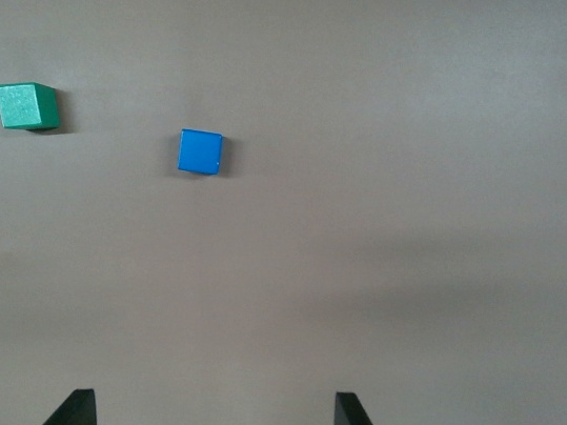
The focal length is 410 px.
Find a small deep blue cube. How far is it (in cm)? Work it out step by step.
Position in the image: (200, 146)
Edge pixels: (197, 173), (202, 131)
Size in pixels = √((202 - 197)² + (173 - 131)²) = 42 px
Physical size ≈ 5.1 cm
Depth = focal length · physical size / size in pixels = 410 · 5.1 / 42 = 49.8 cm
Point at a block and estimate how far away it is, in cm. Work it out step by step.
Position in the image: (27, 104)
Edge pixels: (25, 82), (29, 128)
Size in pixels = √((29 - 25)² + (128 - 82)²) = 46 px
Physical size ≈ 5.3 cm
Depth = focal length · physical size / size in pixels = 410 · 5.3 / 46 = 47.2 cm
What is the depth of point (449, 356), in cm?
62.5
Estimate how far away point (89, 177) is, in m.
0.56
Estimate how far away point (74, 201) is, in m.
0.56
